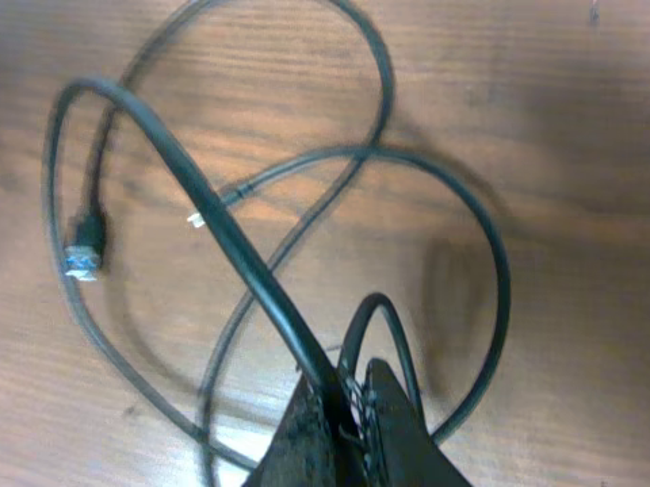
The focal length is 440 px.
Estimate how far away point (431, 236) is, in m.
0.199
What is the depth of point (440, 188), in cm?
20.3
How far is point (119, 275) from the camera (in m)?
0.219
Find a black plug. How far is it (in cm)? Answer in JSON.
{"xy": [85, 249], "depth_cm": 21.7}
